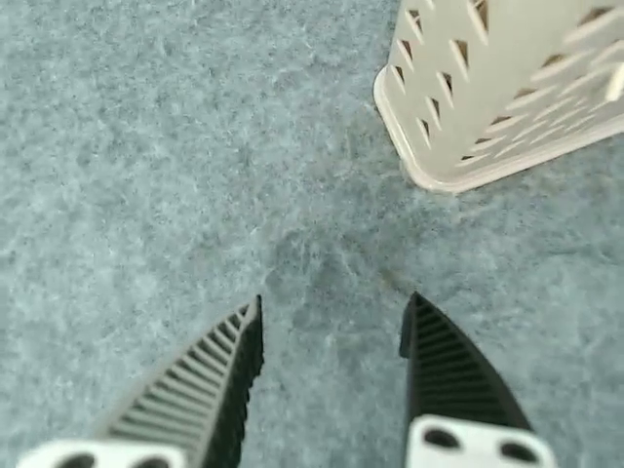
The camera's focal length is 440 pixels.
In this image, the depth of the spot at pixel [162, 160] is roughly 198 millimetres.
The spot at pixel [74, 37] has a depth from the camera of 214 millimetres.
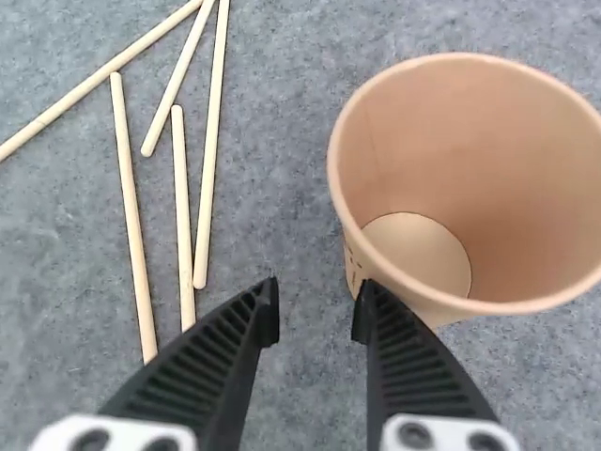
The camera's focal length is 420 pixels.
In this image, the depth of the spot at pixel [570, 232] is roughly 112 millimetres.
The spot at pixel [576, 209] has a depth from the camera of 112 millimetres.
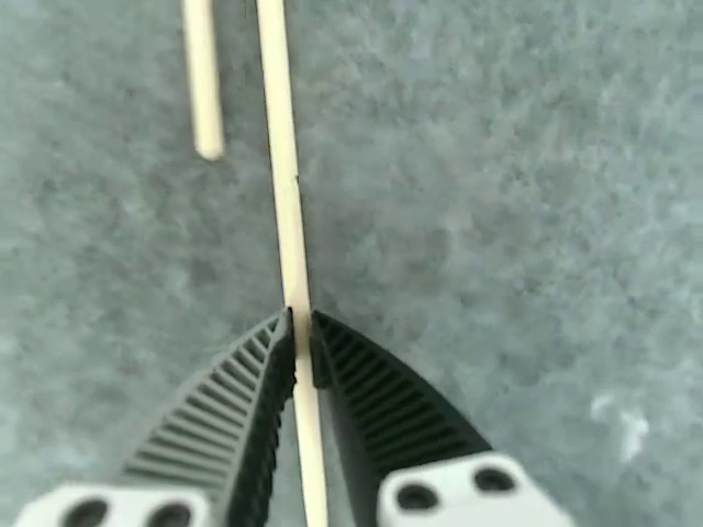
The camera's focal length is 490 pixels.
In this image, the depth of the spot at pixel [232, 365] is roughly 106 millimetres.
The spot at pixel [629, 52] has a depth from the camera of 129 millimetres.
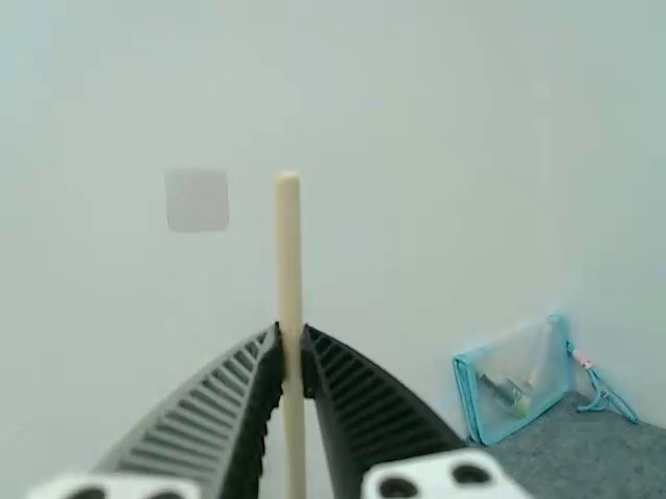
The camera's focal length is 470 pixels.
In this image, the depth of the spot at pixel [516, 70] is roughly 697 millimetres.
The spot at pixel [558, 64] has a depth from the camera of 771 millimetres.
